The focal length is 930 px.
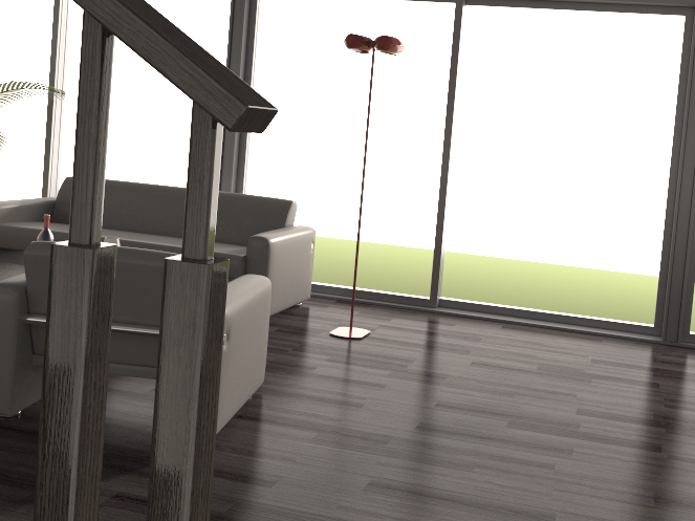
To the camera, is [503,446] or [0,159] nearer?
[503,446]

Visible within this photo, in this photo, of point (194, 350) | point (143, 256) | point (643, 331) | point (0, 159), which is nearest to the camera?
point (194, 350)

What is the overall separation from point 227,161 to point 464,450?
372cm

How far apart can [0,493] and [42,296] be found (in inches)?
33.3

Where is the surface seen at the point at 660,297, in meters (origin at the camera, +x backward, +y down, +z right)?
(-6.17, 0.25, 2.10)

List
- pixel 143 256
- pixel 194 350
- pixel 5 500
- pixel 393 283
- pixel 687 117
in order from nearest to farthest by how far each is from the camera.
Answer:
pixel 194 350 → pixel 5 500 → pixel 143 256 → pixel 687 117 → pixel 393 283

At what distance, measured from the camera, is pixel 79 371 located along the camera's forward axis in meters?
0.86

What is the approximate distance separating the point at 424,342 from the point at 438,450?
187cm

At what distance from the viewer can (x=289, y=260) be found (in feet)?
19.8

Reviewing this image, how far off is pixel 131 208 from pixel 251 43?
1.48 metres

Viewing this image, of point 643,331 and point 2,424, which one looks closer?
point 2,424

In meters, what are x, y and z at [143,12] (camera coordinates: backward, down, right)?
(-0.82, -0.22, -0.18)

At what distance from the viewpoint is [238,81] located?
0.83 metres

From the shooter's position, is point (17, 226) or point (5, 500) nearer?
point (5, 500)

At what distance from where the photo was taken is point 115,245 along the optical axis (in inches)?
34.8

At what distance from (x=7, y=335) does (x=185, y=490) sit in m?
3.05

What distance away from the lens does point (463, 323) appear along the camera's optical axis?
6246 mm

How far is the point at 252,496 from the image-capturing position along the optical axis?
126 inches

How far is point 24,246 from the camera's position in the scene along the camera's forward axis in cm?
616

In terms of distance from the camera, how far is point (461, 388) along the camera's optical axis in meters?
4.67

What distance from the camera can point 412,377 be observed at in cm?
480

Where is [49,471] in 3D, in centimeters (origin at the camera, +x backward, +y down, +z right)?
(-89, 19, -27)

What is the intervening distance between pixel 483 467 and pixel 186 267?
9.75 ft
